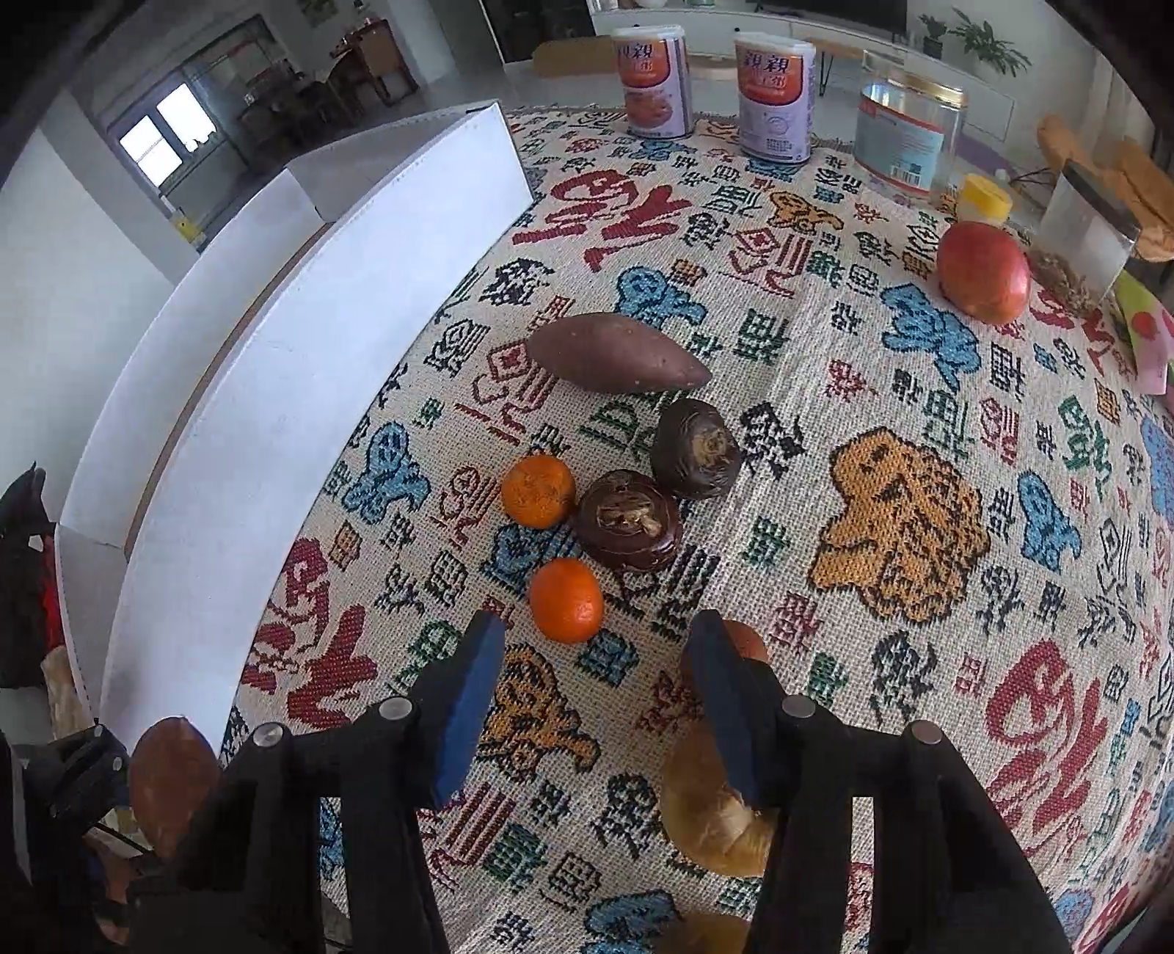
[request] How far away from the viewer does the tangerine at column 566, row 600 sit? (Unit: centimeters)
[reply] 16.2 cm
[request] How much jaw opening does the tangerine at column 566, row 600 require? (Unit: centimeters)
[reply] 2.8 cm
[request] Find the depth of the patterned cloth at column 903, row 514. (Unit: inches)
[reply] 6.7 in
